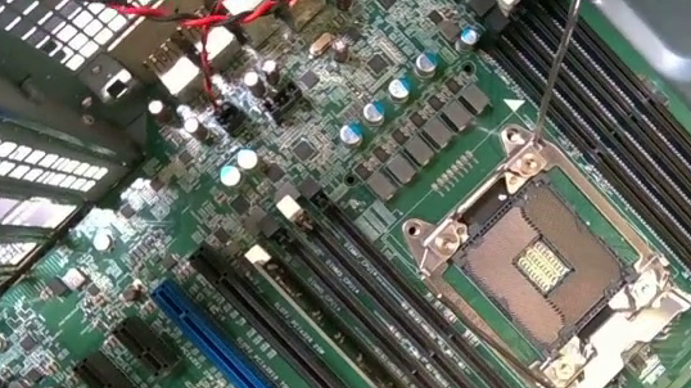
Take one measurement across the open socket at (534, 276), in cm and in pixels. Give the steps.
Actual size ≈ 7.6 cm
Edges: (479, 328), (612, 205)
Size in the image = sqrt((612 - 479)^2 + (328 - 205)^2) = 181 px
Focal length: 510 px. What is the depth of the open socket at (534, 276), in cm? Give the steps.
Distance = focal length * actual size / size in the image = 510 * 7.6 / 181 = 21.4 cm
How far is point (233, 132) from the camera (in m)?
0.204
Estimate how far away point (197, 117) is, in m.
0.203
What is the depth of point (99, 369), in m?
0.191
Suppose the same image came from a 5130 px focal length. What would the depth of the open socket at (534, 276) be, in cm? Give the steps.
Distance = focal length * actual size / size in the image = 5130 * 7.6 / 181 = 215.4 cm
